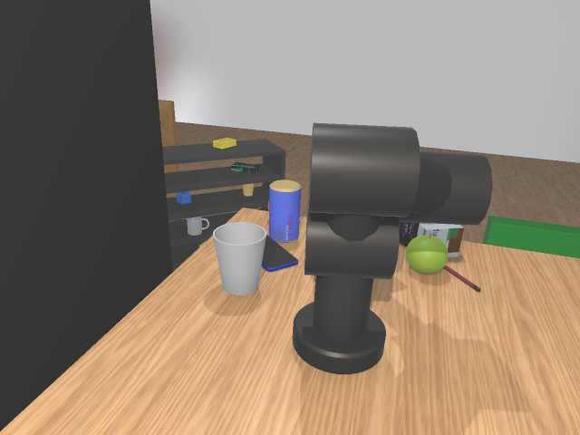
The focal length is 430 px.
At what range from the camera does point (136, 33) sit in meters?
0.936

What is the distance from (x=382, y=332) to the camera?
1.951ft

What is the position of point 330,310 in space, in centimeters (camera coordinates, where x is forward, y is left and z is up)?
(55.9, -5.3, -12.2)

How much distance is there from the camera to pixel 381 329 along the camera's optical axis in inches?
23.62

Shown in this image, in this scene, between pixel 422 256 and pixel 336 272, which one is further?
pixel 422 256

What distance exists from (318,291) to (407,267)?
1.067ft

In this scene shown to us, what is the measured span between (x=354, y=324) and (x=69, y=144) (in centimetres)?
61.7

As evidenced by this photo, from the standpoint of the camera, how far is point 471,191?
21.58 inches

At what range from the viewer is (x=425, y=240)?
2.590ft

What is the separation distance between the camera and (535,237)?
1865 mm

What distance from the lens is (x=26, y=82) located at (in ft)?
2.272

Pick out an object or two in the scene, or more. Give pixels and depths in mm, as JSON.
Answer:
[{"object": "cup", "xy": [239, 257], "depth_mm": 685}, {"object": "can", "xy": [285, 210], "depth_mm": 876}]

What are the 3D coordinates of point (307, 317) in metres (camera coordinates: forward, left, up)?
(0.619, -0.026, -0.145)

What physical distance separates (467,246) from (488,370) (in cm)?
39.3

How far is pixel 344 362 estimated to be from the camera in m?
0.552

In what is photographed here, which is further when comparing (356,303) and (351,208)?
(356,303)

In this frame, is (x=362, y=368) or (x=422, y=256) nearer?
(x=362, y=368)

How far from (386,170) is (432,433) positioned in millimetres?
306
